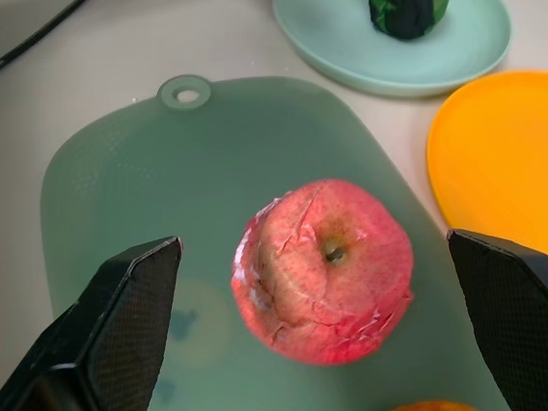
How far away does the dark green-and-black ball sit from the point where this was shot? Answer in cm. 29.6 centimetres.
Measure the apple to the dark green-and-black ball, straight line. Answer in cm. About 25.1 centimetres apart.
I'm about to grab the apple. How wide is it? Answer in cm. I'd estimate 7.7 centimetres.
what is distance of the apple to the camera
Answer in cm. The camera is 14.9 centimetres from the apple.
